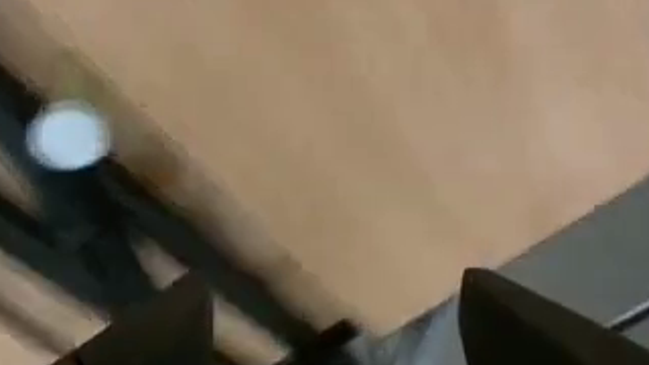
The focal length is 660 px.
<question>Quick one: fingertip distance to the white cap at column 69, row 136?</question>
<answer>17.4 cm.</answer>
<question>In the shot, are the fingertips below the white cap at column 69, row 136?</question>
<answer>Yes.</answer>
